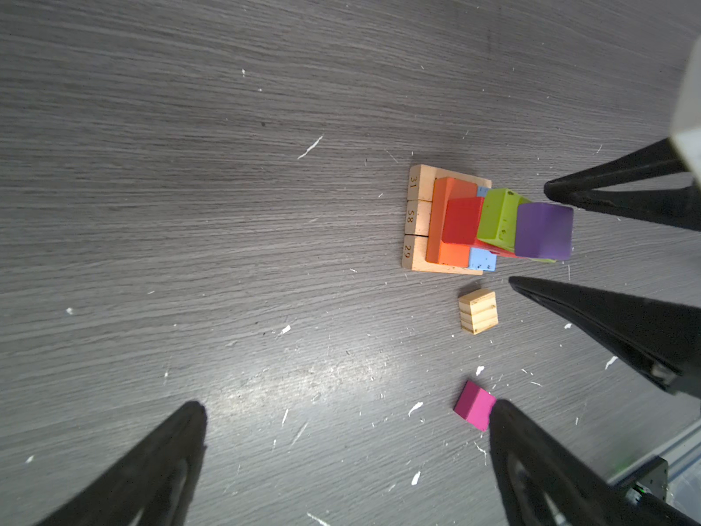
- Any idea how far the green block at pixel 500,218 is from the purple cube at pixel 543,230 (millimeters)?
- It's about 23 mm.
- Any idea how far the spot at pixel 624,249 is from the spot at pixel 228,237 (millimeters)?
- It's about 466 mm.
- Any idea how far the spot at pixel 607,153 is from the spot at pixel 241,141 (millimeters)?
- It's about 406 mm.
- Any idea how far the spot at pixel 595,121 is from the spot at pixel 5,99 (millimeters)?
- It's about 486 mm.
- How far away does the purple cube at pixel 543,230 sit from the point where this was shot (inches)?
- 6.7 in or so.
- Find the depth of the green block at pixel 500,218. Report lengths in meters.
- About 0.175 m from the camera.
